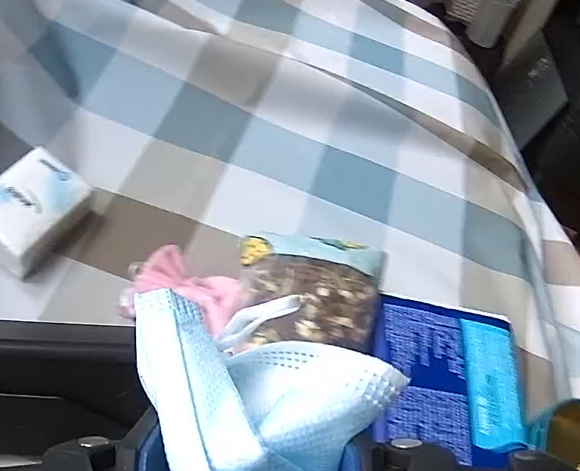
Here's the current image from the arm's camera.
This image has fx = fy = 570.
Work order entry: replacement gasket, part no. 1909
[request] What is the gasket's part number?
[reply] The gasket's part number is 1909.
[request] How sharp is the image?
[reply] Somewhat soft and blurry.
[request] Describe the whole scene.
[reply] A crumpled light-blue face mask is in the foreground, near the gripper, above a checked cloth in blue, white and brownish grey. Behind it are a pink item, a clear-looking packet with brown contents and a dark-blue item with a lighter blue section. A small white box-like item sits at the left, and there are dark objects along the edges.
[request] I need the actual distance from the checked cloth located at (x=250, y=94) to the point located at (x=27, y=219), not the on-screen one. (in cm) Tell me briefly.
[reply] Around 21.7 cm, point to point.
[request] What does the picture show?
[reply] It shows a light-blue face mask close to the camera, with a few small items behind it on a checked cloth.
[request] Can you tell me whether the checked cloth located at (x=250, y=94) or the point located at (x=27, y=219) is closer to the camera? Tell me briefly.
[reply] The point located at (x=27, y=219) is nearer the lens.
